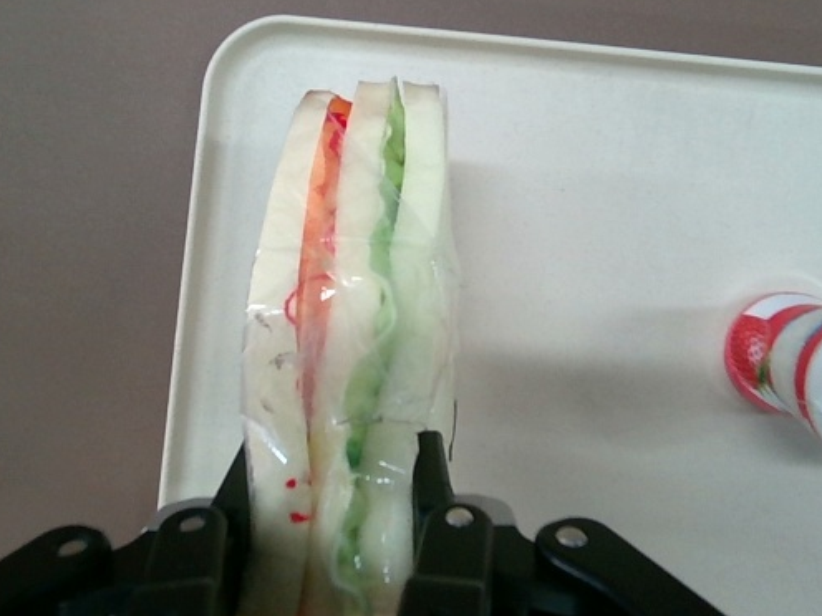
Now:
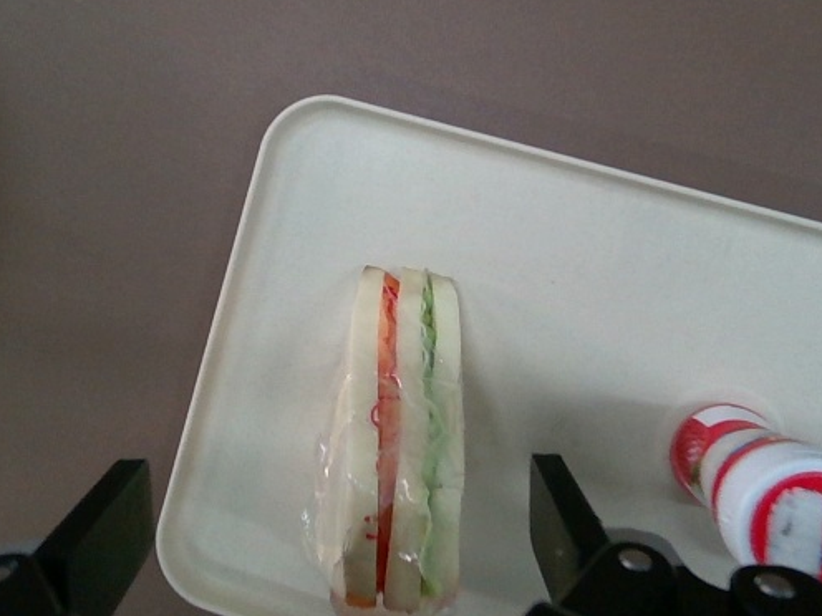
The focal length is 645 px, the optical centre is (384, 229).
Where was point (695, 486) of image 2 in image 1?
[764, 387]
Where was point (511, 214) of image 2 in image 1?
[502, 121]
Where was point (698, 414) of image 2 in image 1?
[750, 309]
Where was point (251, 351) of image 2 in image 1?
[230, 328]
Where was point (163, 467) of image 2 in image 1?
[150, 480]
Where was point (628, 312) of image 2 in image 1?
[652, 209]
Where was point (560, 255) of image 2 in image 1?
[566, 158]
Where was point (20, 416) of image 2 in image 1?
out of view
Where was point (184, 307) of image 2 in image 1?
[145, 291]
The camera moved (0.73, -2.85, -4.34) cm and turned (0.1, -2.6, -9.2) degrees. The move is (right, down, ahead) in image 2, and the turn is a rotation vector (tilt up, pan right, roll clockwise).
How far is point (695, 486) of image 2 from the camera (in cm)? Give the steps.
In image 1: (764, 387)
Lens distortion: small
Without the rotation = (764, 387) rotated by (-0.1, 2.6, 9.2) degrees = (773, 455)
Shift in x = 773 − 695 = 78 px
Pixels from centre = 773 − 384 = 389 px
Depth = (focal length × move right − pixels from centre × move ahead) ÷ shift = (645 × 0.73 − 389 × (-4.34)) ÷ 78 = (470.85 − (-1688.26)) ÷ 78 = 2159.11 ÷ 78 = 27.7 cm
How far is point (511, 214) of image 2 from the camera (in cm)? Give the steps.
In image 1: (502, 121)
Lens distortion: small
Without the rotation = (502, 121) rotated by (-0.1, 2.6, 9.2) degrees = (548, 144)
Shift in y = 144 − 214 = -70 px
Pixels from centre = 144 − 229 = -85 px
Depth = (focal length × move down − pixels from centre × move ahead) ÷ shift = (645 × (-2.85) − (-85) × (-4.34)) ÷ (-70) = (-1838.25 − 368.9) ÷ (-70) = -2207.15 ÷ (-70) = 31.5 cm
